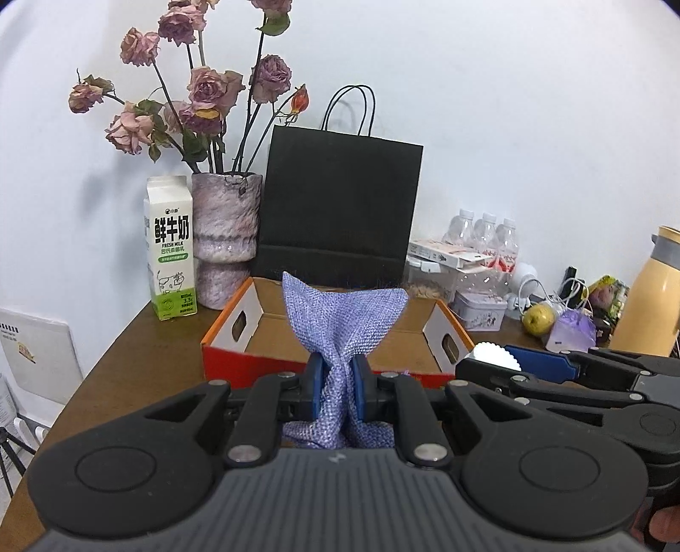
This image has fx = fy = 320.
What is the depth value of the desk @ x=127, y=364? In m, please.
0.350 metres
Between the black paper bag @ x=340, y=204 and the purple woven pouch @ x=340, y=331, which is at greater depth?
the black paper bag
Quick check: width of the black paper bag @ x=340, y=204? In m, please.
0.253 metres
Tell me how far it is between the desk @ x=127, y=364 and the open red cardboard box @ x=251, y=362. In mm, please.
201 millimetres
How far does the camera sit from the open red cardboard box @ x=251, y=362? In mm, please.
313 millimetres
